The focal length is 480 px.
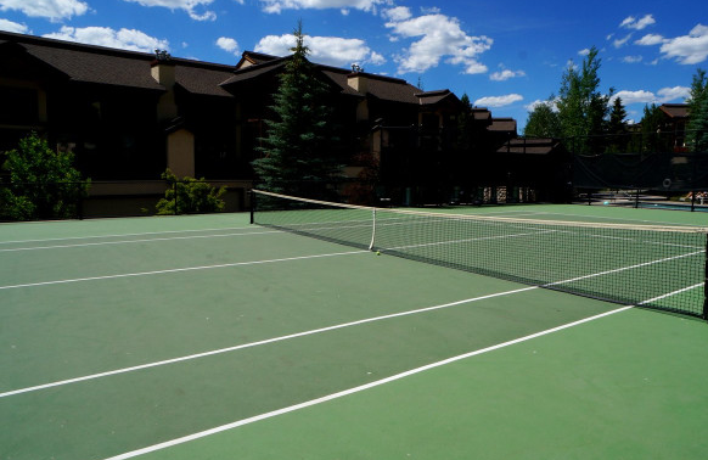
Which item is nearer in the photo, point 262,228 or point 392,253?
point 392,253

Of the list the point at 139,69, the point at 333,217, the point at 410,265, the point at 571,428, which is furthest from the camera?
the point at 139,69

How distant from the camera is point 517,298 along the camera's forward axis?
745 cm

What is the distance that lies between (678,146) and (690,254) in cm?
4997

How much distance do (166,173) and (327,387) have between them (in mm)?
21670

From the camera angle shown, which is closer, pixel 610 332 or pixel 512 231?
pixel 610 332

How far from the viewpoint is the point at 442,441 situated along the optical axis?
356 cm

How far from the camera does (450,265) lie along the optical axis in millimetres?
10089

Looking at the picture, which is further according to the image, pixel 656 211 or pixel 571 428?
pixel 656 211

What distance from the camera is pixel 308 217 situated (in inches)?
821

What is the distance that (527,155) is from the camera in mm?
30707

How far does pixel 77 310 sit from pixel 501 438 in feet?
19.9

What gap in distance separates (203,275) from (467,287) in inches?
191

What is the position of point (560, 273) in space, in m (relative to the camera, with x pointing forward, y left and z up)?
(9.27, -4.06, -0.85)

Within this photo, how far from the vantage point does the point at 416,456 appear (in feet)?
11.1

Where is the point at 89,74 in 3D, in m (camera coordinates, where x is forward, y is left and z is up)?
(24.79, 12.99, 7.70)

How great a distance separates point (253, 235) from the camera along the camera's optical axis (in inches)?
584

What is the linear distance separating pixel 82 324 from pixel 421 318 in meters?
4.36

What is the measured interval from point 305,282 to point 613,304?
4988 mm

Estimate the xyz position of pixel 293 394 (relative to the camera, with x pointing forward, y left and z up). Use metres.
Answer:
(4.39, 0.52, -1.46)

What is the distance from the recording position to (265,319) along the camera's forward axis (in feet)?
21.6

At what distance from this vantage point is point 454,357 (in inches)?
203

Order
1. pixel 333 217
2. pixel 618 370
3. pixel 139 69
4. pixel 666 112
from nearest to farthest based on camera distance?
pixel 618 370 → pixel 333 217 → pixel 139 69 → pixel 666 112
